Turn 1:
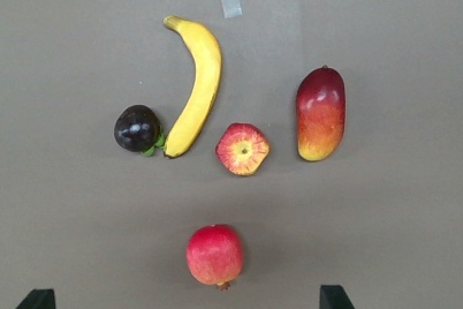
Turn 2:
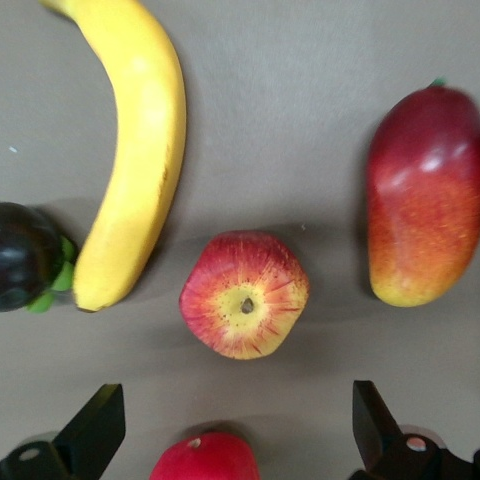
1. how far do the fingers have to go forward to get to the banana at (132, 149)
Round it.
2 inches
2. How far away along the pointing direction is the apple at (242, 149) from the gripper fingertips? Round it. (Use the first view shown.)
16 inches
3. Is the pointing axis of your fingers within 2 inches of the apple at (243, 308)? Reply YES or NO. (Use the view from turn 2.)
YES
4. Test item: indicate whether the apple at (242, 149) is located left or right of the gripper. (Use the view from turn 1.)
right
